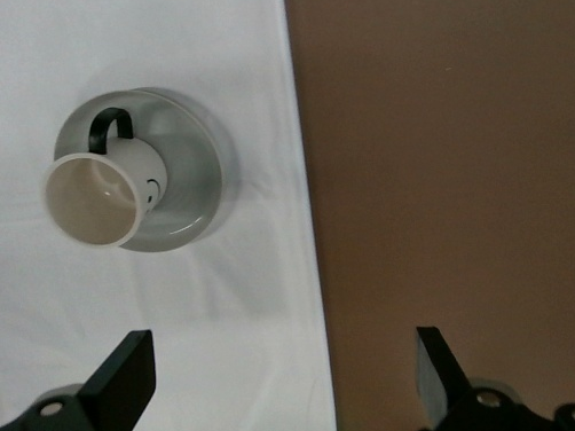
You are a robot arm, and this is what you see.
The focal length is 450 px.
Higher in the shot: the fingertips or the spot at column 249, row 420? the fingertips
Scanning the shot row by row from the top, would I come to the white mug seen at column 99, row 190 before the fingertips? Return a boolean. true
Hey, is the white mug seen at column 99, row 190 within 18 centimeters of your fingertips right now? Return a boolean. false
